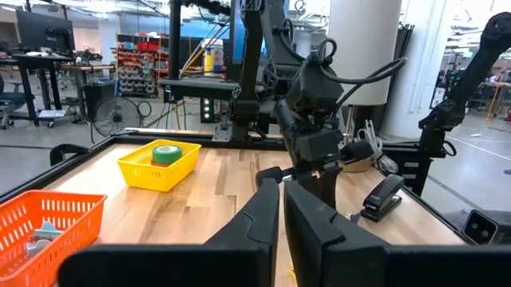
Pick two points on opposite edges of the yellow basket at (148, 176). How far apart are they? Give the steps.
Physical span: about 14.2 cm
Edge pixels: (118, 159), (193, 169)
Apparent span = sqrt((193 - 118)^2 + (169 - 159)^2) = 76 px
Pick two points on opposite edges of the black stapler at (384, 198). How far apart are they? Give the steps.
Physical span: about 5.0 cm
Edge pixels: (374, 189), (394, 208)
Apparent span = sqrt((394 - 374)^2 + (208 - 189)^2) = 28 px
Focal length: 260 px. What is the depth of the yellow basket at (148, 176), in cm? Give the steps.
Distance = focal length * physical span / apparent span = 260 * 14.2 / 76 = 48.6 cm
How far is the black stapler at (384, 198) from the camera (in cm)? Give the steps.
Distance = focal length * physical span / apparent span = 260 * 5.0 / 28 = 46.4 cm
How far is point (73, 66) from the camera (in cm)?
287.6
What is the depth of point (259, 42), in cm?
59.7
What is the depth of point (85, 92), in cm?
288.7
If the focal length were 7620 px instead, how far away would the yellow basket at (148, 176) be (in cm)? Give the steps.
Distance = focal length * physical span / apparent span = 7620 * 14.2 / 76 = 1423.7 cm
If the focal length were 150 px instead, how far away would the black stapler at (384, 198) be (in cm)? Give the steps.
Distance = focal length * physical span / apparent span = 150 * 5.0 / 28 = 26.8 cm
